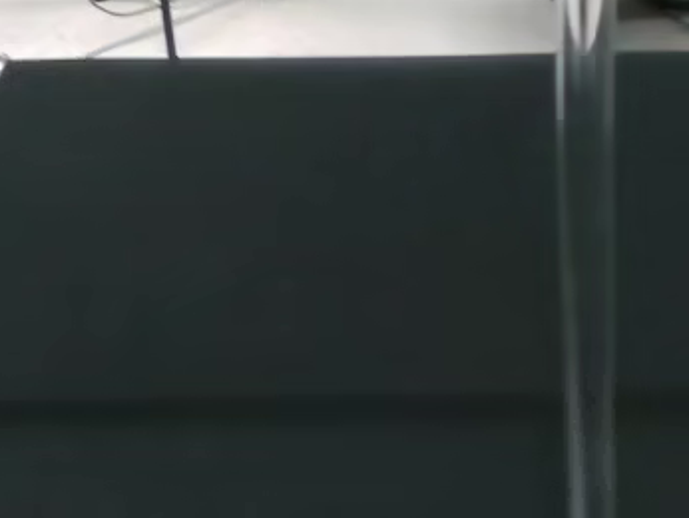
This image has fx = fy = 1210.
Estimate the distance between the camera and the surface at (x=393, y=277). Answer: 655 millimeters
How far into the scene is the surface at (x=96, y=365), counting from the camera? Answer: 608 millimeters
Out of the surface at (x=526, y=246) and the surface at (x=110, y=74), which is closer in? Answer: the surface at (x=526, y=246)
Which is nearer to the camera, would you say: the surface at (x=136, y=152) or the surface at (x=160, y=337)? Answer: the surface at (x=160, y=337)
